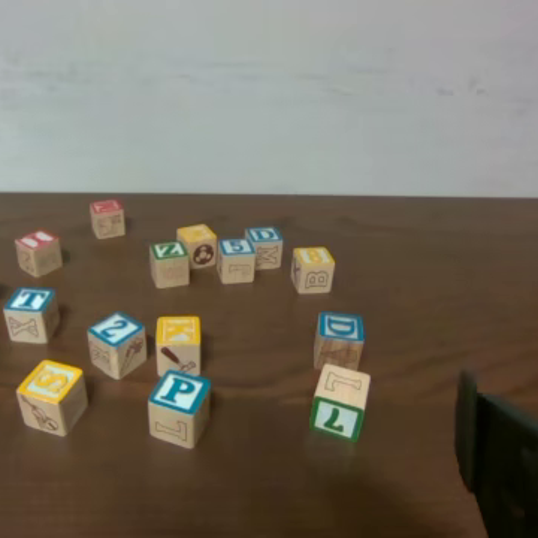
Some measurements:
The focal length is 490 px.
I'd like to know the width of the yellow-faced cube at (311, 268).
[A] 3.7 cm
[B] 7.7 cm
A
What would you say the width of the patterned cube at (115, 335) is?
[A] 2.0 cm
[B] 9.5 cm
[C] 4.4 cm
C
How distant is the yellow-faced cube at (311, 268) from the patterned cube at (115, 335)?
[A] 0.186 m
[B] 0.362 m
A
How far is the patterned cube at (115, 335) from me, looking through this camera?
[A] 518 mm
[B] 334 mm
B
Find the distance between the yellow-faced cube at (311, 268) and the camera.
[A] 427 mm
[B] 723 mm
A
